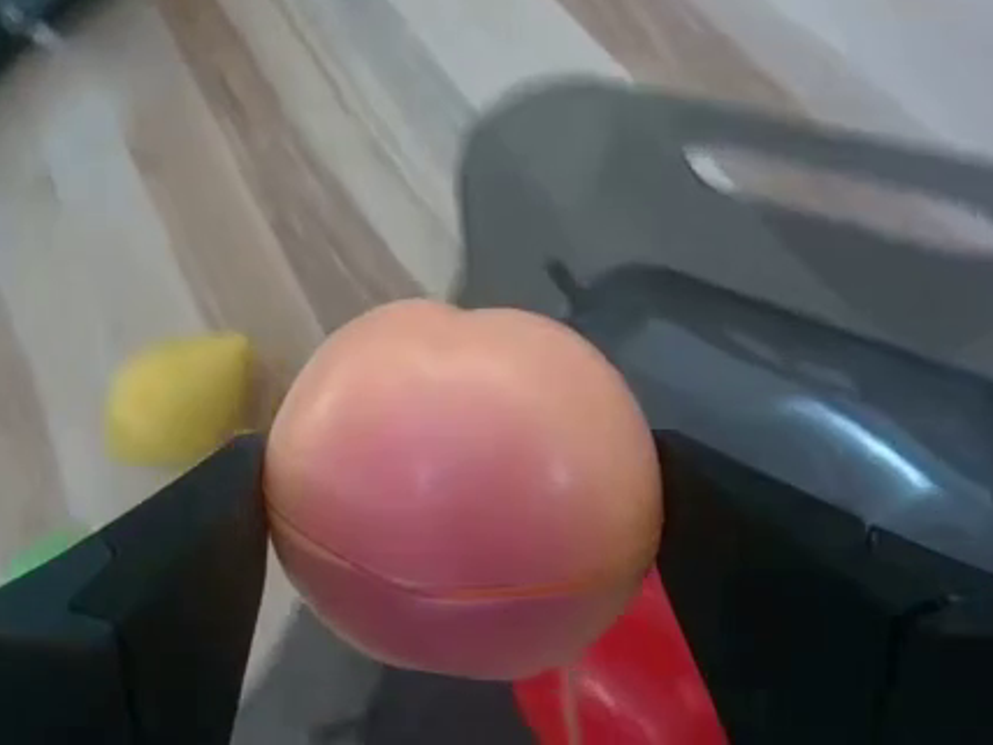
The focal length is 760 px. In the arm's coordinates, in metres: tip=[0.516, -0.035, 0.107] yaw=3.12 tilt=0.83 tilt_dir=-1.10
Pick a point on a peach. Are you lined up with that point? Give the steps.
Peach: pixel (465, 486)
Going straight down, the gripper lands at: (458, 457)
Offset right in the image ≈ 0.010 m
Offset up in the image ≈ -0.008 m
Image right, in the arm's axes = (cos(yaw), sin(yaw)) = (cos(3.12), sin(3.12)) = (-1.000, 0.022)
Image up, in the arm's axes = (-sin(yaw), cos(yaw)) = (-0.022, -1.000)
Move = offset right × image right + offset up × image up = 0.010 × (-1.000, 0.022) + (-0.008) × (-0.022, -1.000) = (-0.010, 0.008) m
New position = tip + move = (0.516, -0.035) + (-0.010, 0.008) = (0.506, -0.027) m
Length of the move = √((-0.010)² + 0.008²) = 0.013 m
Lined up (within 0.02 m)? 0.013 < 0.02, so yes
